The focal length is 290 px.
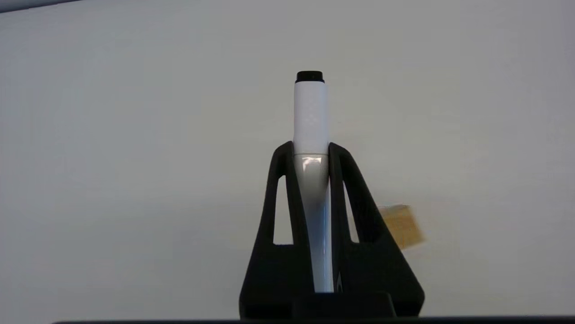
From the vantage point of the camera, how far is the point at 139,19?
27.4cm

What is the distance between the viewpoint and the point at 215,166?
242mm

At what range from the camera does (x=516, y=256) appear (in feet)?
0.652

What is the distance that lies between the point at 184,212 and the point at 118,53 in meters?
0.167

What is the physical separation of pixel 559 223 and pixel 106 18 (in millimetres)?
417

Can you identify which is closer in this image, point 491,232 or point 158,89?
point 491,232

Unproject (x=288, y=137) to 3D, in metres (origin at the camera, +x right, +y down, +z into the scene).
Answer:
(-0.003, -0.023, 0.236)

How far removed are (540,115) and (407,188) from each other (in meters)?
0.108

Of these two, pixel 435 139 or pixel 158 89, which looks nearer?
pixel 435 139

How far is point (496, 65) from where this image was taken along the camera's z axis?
21.8 cm

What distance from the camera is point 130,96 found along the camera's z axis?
0.264 metres

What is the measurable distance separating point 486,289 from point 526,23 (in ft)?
0.655

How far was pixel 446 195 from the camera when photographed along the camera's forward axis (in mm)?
211

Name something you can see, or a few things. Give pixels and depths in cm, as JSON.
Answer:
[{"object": "cube", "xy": [402, 224], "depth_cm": 19.0}]

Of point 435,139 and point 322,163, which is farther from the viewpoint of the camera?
point 435,139

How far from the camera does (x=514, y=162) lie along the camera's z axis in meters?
0.207

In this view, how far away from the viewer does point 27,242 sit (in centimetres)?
26.1

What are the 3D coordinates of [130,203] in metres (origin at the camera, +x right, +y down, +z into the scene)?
(-0.140, 0.033, 0.250)
